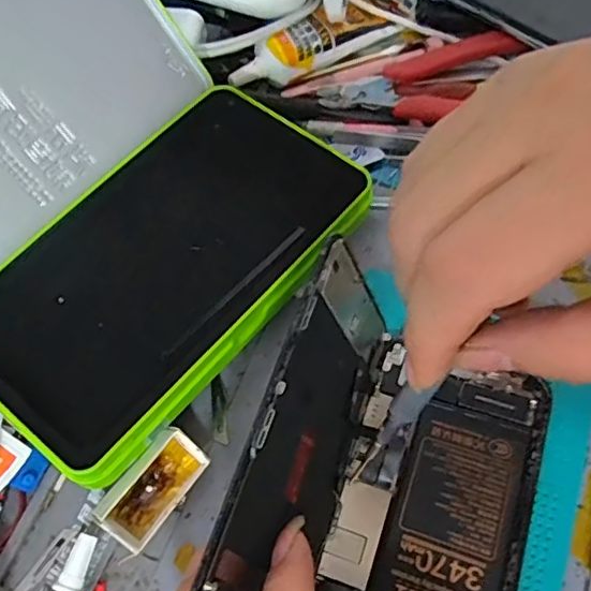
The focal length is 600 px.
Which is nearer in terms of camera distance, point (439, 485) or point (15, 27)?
point (439, 485)

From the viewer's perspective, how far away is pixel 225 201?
291 mm

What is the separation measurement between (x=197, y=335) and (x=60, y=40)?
16.0 centimetres

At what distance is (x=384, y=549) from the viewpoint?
0.223 m

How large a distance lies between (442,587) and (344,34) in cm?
30.1

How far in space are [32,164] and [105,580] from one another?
0.192m

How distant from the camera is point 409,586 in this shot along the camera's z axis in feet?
0.704

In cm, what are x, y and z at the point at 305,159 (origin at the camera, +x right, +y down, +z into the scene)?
(0.4, -6.4, 29.8)

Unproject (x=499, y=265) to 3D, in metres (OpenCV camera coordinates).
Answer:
(0.046, -0.006, 0.143)

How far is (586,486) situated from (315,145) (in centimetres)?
19.2

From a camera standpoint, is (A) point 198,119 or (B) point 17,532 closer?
(B) point 17,532

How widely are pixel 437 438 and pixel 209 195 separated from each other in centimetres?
15.3

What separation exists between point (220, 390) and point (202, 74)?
17.0cm

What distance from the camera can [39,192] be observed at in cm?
28.4

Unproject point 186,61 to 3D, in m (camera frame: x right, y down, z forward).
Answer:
(-0.059, -0.121, 0.326)

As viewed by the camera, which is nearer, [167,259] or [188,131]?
[167,259]

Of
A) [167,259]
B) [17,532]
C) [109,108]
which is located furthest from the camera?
[109,108]

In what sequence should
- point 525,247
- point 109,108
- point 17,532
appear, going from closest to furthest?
point 525,247
point 17,532
point 109,108

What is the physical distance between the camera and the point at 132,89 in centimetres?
31.2

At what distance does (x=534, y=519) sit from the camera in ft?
0.766

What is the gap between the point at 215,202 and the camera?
0.952 ft

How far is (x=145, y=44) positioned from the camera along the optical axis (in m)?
0.315

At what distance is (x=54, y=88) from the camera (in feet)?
0.954
